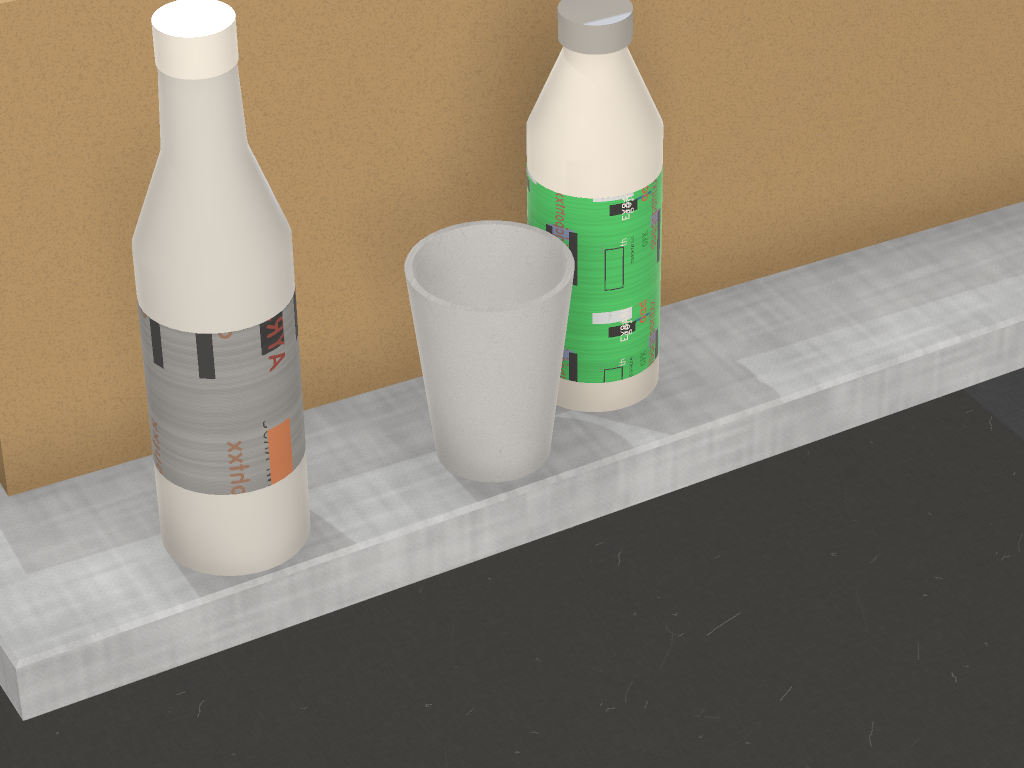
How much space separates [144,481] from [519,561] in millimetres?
1239

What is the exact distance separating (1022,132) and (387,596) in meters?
1.13

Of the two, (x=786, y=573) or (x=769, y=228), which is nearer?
(x=769, y=228)

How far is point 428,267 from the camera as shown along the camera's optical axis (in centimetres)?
119.6

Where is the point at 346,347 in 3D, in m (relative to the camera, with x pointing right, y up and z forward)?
(-0.070, 0.015, 1.246)

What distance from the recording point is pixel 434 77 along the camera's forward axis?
1.19m

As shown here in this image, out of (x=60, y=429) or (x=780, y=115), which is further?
(x=780, y=115)

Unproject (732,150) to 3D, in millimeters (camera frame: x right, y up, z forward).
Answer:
(96, 102, 1287)

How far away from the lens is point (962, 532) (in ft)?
8.08

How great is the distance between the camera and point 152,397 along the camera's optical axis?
1130mm

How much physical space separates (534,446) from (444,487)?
41mm

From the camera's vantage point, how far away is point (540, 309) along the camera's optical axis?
1.16 meters

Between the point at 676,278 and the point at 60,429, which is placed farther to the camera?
the point at 676,278

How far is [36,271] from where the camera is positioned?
3.791 feet

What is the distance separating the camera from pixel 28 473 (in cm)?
120.4

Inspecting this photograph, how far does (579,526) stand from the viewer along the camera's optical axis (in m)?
2.48

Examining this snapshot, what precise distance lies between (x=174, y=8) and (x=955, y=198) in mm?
449
